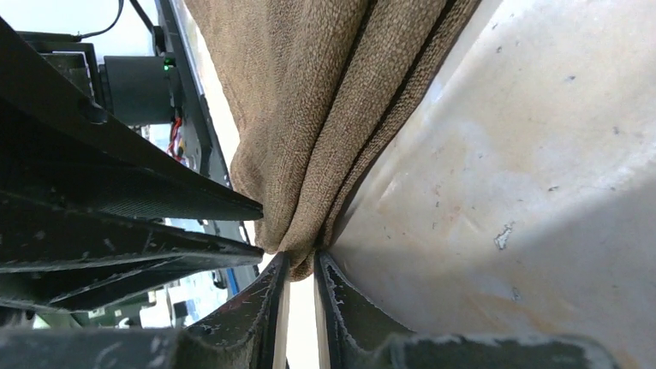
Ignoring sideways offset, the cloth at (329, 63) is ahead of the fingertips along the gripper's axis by 1.2 centimeters.
